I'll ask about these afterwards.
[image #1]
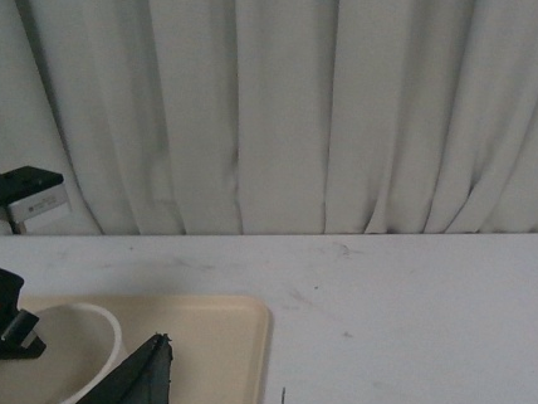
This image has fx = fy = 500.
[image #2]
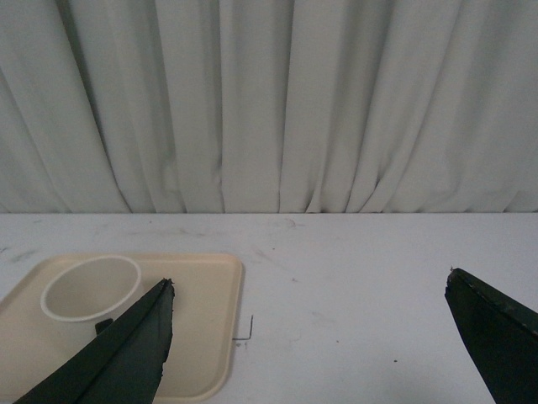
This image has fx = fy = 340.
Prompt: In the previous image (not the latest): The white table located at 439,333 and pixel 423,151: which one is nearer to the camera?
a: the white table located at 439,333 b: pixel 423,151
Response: a

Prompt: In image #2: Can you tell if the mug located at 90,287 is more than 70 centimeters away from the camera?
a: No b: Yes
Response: a

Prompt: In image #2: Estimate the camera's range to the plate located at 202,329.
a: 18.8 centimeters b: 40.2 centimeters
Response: b

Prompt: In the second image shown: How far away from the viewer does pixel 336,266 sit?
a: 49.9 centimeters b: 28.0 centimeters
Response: a

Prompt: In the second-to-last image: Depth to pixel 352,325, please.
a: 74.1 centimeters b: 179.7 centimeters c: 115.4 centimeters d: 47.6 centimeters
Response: d

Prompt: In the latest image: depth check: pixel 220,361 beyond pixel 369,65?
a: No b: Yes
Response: a

